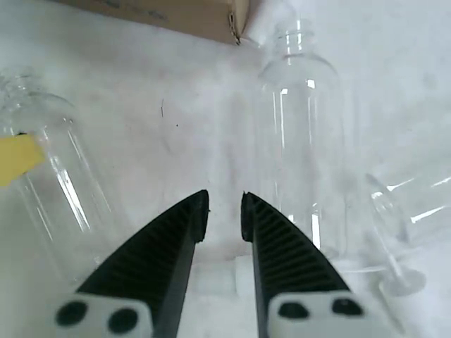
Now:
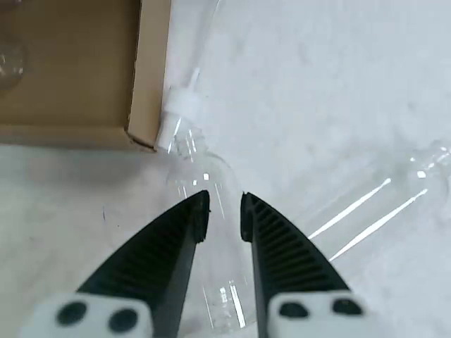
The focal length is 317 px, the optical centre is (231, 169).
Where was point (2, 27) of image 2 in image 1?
out of view
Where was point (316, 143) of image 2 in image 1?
[440, 70]
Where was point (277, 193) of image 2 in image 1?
[378, 123]
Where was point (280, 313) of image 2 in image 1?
on the gripper
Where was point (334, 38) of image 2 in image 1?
out of view
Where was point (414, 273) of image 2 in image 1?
out of view
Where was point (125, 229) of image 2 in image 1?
[185, 132]
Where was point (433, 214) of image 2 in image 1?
out of view
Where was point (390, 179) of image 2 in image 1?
out of view
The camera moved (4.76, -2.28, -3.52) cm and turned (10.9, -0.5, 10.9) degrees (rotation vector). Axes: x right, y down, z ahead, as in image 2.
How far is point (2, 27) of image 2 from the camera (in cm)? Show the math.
Same point in image 1: out of view, so can't triangulate
Depth ≈ 25.1 cm
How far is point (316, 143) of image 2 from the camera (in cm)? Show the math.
Same point in image 1: (440, 70)
Lens distortion: small
With the camera's turn undone = (440, 70) rotated by (-10.9, 0.5, -10.9) degrees = (417, 97)
Shift in x = 417 - 316 = 101 px
Pixels from centre = 417 - 231 = 186 px
Depth = (focal length * move right - pixels from centre * move ahead) / shift = (317 * 4.76 - 186 * (-3.52)) / 101 = (1508.92 - (-654.72)) / 101 = 2163.64 / 101 = 21.4 cm
